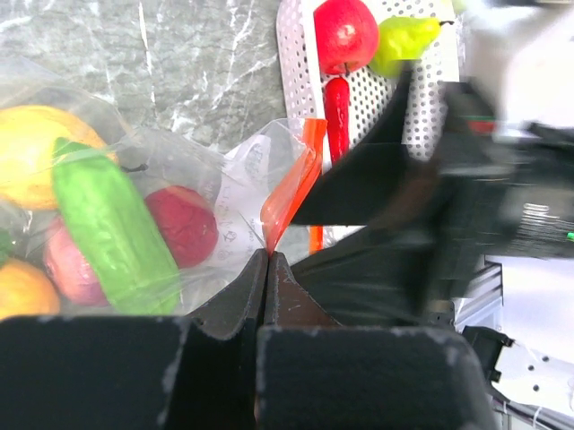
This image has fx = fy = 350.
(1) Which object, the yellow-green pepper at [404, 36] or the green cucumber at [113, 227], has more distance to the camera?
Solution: The yellow-green pepper
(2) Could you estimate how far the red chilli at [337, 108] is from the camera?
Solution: About 406mm
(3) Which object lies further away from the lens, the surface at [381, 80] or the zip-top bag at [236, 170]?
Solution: The surface at [381, 80]
